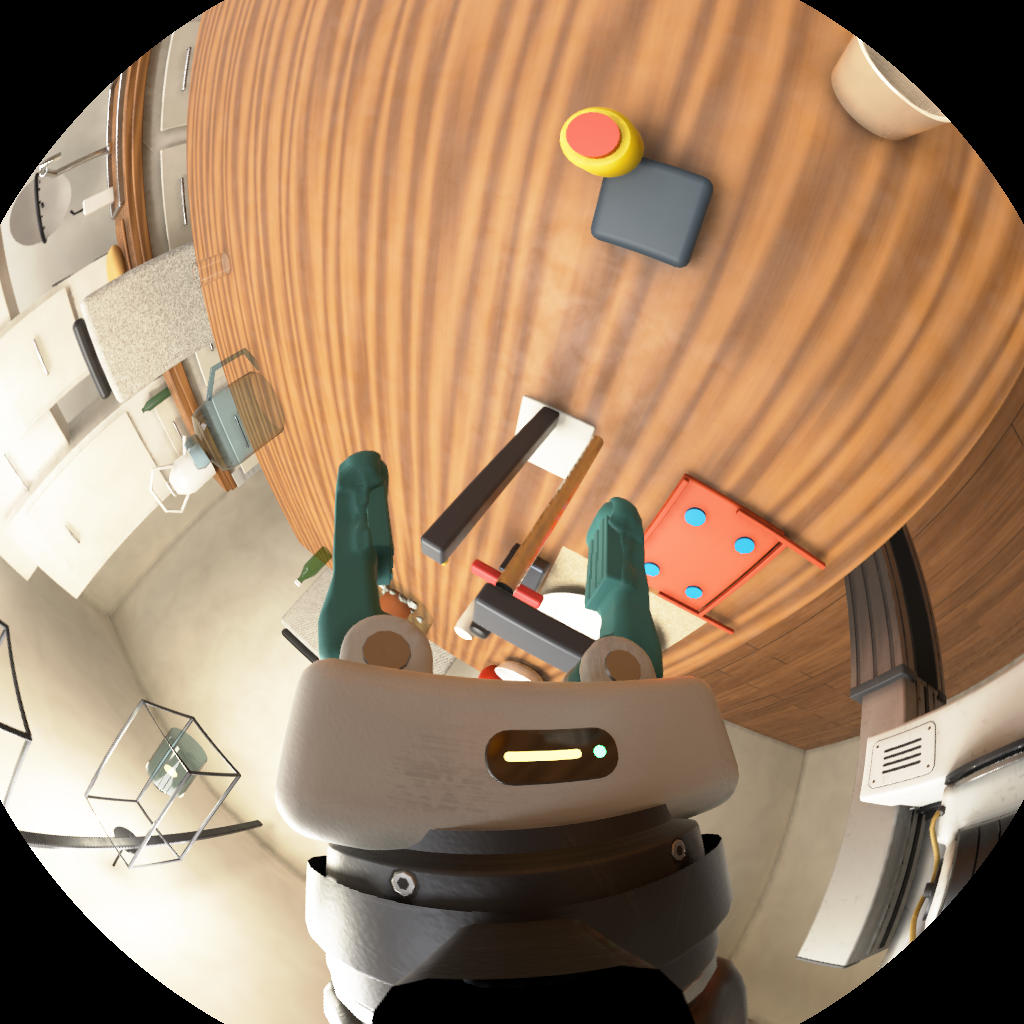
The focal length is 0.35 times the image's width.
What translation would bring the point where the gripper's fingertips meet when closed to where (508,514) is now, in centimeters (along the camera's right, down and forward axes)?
(0.0, 0.9, 48.6)

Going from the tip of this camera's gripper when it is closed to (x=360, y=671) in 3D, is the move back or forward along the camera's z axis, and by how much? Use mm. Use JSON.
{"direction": "back", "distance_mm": 80}

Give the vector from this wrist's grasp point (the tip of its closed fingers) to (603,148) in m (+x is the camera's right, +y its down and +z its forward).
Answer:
(0.070, -0.249, 0.024)

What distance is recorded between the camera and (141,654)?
1.768 meters

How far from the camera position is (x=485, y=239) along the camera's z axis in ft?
1.010

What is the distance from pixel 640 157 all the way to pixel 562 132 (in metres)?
0.063

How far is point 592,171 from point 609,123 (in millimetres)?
46

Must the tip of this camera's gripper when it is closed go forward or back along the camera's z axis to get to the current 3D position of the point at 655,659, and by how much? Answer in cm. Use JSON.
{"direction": "back", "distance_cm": 4.6}

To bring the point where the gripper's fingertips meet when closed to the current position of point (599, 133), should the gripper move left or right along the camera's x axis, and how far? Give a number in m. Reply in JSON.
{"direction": "right", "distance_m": 0.067}

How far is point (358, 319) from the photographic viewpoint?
46.9 cm

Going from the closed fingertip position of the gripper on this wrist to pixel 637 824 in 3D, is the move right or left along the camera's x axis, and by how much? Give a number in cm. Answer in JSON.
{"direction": "right", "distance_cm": 2.2}

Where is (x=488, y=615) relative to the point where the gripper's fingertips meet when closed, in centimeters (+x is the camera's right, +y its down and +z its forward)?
(-1.2, 8.2, 13.4)

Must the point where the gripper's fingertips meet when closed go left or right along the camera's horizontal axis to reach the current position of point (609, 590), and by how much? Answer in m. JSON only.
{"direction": "right", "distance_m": 0.034}

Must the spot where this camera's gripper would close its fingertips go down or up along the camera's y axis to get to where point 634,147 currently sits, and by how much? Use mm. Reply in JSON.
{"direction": "up", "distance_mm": 254}

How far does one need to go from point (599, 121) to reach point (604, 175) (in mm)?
52

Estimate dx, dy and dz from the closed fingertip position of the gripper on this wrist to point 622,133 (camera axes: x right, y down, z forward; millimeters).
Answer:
(84, -261, 14)

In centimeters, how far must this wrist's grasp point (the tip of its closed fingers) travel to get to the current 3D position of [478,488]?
19.7

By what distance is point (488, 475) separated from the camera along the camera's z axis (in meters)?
0.330

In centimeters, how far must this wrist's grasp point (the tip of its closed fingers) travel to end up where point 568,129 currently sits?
27.4

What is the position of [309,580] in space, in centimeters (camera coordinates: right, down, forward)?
(-174.6, 59.1, 267.3)
